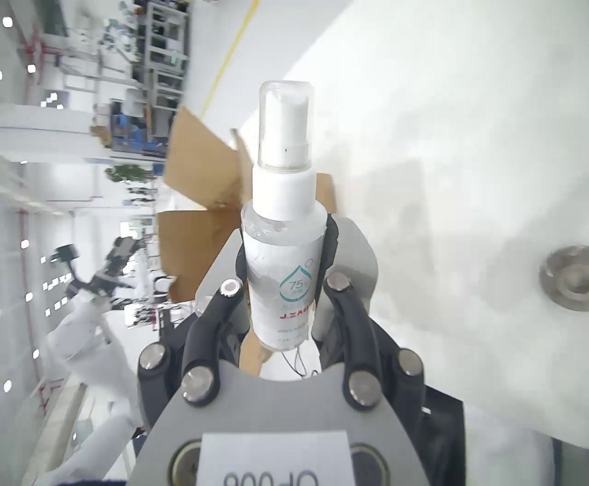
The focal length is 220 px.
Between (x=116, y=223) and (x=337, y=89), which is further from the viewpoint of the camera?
(x=116, y=223)

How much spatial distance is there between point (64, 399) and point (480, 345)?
810.1 cm

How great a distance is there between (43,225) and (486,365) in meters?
8.22

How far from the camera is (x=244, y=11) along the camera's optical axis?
2031mm

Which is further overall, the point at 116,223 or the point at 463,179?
the point at 116,223

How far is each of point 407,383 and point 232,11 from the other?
335.7cm

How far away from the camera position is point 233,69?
7.573ft

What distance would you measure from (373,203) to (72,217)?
7710mm

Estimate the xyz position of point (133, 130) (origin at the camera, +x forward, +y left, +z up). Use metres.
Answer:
(4.376, 3.120, 2.103)

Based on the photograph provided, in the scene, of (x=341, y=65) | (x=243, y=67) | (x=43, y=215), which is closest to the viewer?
(x=341, y=65)

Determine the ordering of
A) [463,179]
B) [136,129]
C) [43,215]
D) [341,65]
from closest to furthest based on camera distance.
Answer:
1. [463,179]
2. [341,65]
3. [136,129]
4. [43,215]

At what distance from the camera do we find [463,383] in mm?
238

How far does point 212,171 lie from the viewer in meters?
0.39

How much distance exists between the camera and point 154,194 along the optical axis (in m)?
5.60

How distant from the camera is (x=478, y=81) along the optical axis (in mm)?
211

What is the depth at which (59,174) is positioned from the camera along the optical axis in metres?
4.96

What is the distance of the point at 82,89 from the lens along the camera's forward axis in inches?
164.10

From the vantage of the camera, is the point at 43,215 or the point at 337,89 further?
the point at 43,215

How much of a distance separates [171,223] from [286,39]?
1699 mm

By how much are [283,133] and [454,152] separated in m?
0.26

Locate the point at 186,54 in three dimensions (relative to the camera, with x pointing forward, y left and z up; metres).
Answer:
(4.023, 1.913, 3.402)

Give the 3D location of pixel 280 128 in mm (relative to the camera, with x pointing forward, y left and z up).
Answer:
(78, 3, 37)

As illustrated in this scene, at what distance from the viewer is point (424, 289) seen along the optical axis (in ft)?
0.90
